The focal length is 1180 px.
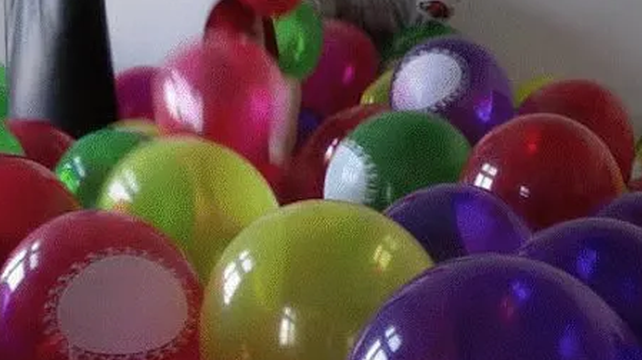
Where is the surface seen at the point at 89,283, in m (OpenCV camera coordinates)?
(-0.24, 0.11, 1.21)

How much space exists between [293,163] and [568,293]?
1.27 meters

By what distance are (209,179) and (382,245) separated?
41cm

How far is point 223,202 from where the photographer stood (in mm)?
1564

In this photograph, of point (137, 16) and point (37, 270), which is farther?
point (137, 16)

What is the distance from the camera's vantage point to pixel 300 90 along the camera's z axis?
104 inches

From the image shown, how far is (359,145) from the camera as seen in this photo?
1922 mm

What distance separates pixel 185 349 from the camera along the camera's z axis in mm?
1246

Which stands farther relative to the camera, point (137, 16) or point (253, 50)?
point (137, 16)

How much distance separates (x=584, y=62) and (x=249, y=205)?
6.14 feet

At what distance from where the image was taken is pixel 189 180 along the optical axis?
157 centimetres

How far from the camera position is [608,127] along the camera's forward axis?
7.73ft

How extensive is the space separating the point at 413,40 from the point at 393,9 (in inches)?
5.8

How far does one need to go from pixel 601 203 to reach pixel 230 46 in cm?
73

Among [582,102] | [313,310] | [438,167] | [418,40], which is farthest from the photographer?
[418,40]

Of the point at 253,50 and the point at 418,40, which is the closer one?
the point at 253,50

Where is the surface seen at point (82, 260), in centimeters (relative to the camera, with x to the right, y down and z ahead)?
(-25, 8, 122)

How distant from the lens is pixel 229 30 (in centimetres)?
226

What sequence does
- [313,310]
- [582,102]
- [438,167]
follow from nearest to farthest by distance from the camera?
[313,310]
[438,167]
[582,102]

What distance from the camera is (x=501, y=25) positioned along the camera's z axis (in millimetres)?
3279

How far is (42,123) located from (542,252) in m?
1.14

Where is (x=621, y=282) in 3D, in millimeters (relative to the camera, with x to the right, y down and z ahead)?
(324, 110, 1282)

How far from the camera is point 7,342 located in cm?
121
